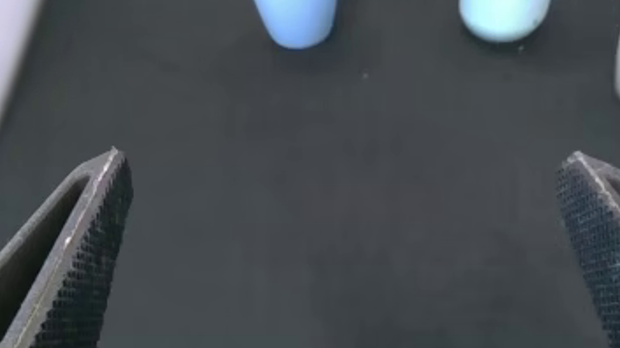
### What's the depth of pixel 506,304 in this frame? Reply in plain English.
12.1 inches, roughly.

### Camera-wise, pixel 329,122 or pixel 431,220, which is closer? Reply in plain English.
It looks like pixel 431,220 is nearer.

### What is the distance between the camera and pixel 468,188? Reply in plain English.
Approximately 14.3 inches.

